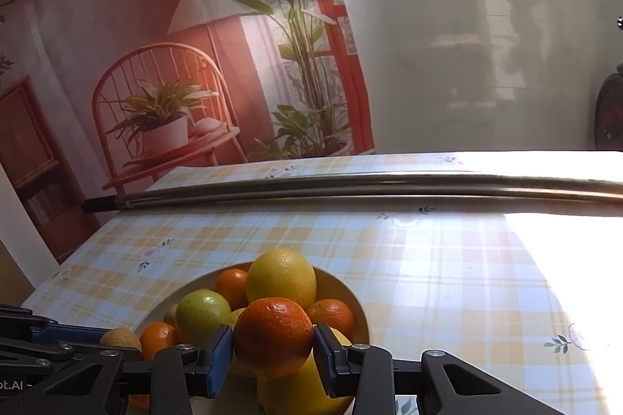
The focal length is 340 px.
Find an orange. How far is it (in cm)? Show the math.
Pixel: (271, 332)
Opposite edges: (273, 297), (273, 376)
Apparent span = 376 − 297 = 79 px
True span ≈ 3.4 cm
Depth = focal length × true span / apparent span = 340 × 3.4 / 79 = 14.6 cm
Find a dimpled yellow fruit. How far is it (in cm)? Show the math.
Pixel: (279, 273)
Opposite edges: (247, 273), (316, 281)
Apparent span = √((316 − 247)² + (281 − 273)²) = 69 px
True span ≈ 5.3 cm
Depth = focal length × true span / apparent span = 340 × 5.3 / 69 = 26.1 cm
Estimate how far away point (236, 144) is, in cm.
104.8
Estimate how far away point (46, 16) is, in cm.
63.2
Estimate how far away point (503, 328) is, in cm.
20.0
